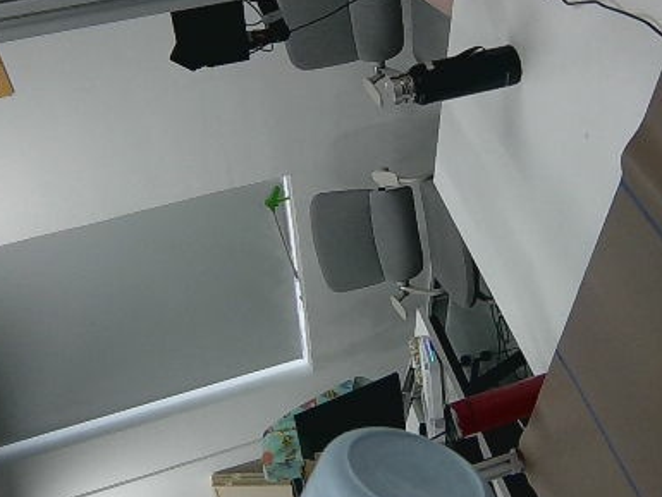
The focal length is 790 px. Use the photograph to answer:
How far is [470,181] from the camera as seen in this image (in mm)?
1700

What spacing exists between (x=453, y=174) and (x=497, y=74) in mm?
500

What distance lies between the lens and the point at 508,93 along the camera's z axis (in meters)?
1.397

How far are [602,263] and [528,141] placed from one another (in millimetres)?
415

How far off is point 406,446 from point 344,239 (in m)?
3.000

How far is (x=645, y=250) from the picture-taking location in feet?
2.975

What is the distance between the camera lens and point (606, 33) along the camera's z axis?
1.046 metres

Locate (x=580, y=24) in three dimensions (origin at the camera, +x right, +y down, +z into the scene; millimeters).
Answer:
(356, -319, 1102)

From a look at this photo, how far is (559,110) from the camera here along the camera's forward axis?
1.230 meters

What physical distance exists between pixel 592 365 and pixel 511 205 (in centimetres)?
45.9

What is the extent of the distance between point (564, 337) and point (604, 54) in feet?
1.380

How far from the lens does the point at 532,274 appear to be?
4.963ft

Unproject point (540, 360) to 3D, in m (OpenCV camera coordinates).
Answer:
(0.418, 0.222, 1.592)

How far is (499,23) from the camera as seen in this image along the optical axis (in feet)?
4.449

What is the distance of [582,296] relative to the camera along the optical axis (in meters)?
1.100

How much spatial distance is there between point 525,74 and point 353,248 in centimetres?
202.2

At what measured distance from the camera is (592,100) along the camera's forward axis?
44.50 inches

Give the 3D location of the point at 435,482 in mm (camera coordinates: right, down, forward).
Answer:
(33, 73, 256)
